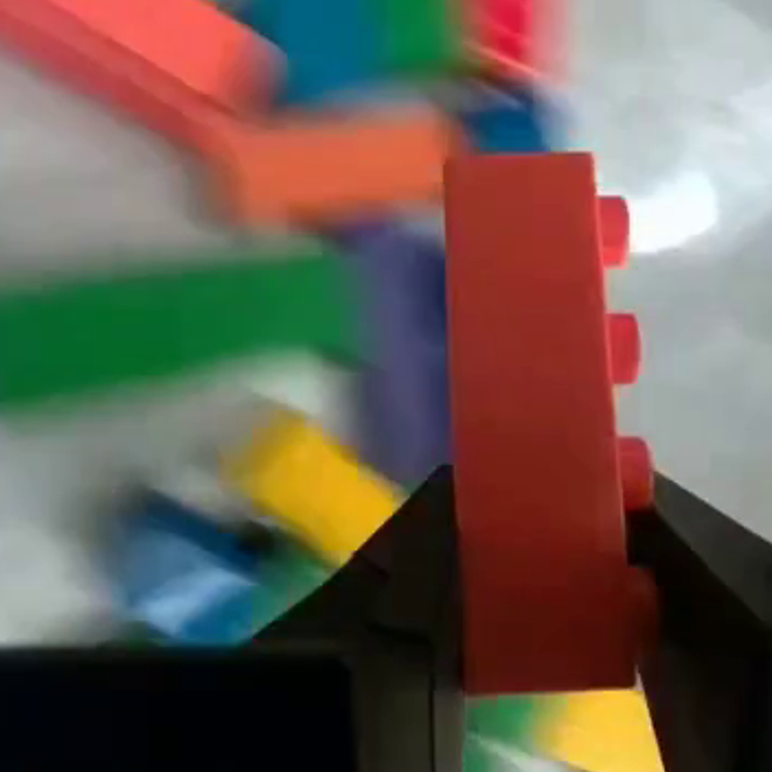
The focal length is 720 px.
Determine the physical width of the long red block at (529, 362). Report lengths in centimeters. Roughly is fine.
I'd say 2 cm.

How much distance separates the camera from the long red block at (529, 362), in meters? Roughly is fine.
It's 0.09 m away.

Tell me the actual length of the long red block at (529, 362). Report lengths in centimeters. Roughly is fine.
I'd guess 6 cm.

